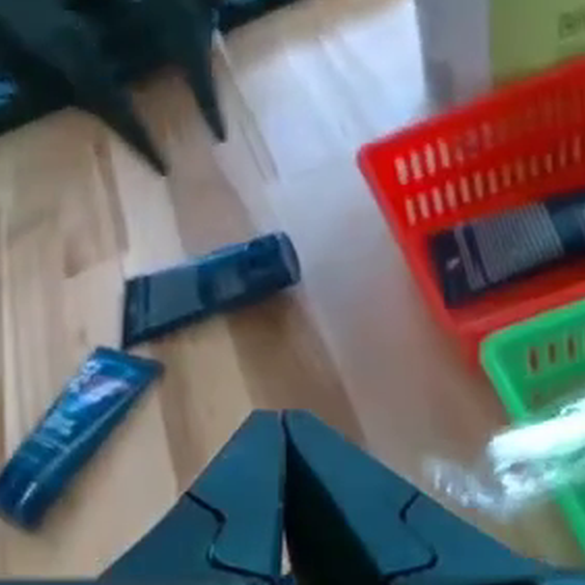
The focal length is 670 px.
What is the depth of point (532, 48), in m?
0.295
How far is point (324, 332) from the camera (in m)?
0.326
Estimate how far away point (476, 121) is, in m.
0.305
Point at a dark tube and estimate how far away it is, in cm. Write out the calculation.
Location: (561, 225)
Edge pixels: (544, 199), (568, 263)
Apparent span = √((568 − 544)² + (263 − 199)²) = 68 px
Real span ≈ 3.1 cm
Distance = focal length × real span / apparent span = 670 × 3.1 / 68 = 30.5 cm
